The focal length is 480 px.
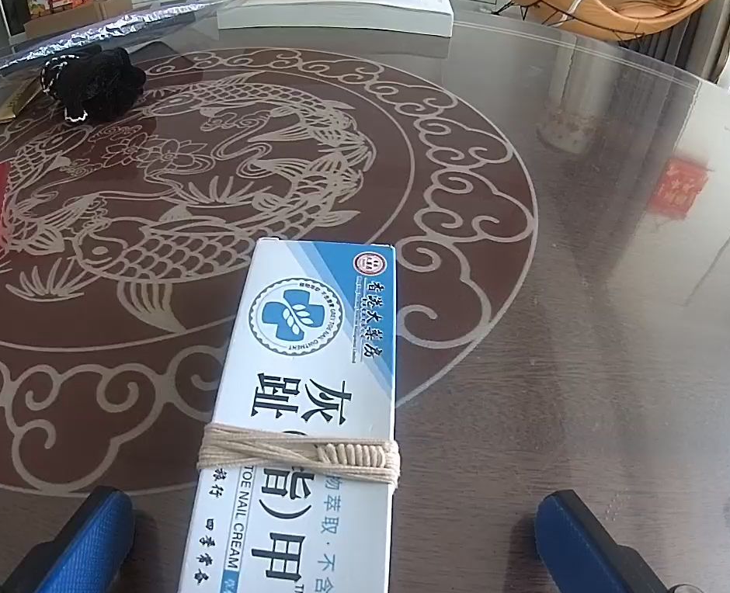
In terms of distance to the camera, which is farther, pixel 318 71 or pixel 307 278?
pixel 318 71

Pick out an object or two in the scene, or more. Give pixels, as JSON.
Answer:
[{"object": "cream cord", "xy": [300, 456]}]

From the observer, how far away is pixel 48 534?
96 mm

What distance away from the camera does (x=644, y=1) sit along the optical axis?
4.939 ft

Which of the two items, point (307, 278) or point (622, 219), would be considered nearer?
point (307, 278)

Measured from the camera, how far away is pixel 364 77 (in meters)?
0.288

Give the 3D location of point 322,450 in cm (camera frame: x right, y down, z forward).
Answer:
(-0.9, 3.2, 9.5)

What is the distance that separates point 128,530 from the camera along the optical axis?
0.096 meters

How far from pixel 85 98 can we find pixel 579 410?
0.289m

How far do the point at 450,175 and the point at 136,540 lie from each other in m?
0.188

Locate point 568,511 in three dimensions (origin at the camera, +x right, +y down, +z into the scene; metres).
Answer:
(0.047, 0.046, 0.093)

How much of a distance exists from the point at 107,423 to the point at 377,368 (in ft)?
0.263

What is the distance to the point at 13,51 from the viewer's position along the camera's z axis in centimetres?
43.0

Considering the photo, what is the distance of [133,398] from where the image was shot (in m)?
0.127

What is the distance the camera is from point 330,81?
11.07 inches

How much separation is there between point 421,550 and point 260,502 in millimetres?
44

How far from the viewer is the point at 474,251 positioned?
17.7cm

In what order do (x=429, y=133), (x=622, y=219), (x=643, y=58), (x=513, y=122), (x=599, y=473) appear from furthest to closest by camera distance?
1. (x=643, y=58)
2. (x=513, y=122)
3. (x=429, y=133)
4. (x=622, y=219)
5. (x=599, y=473)
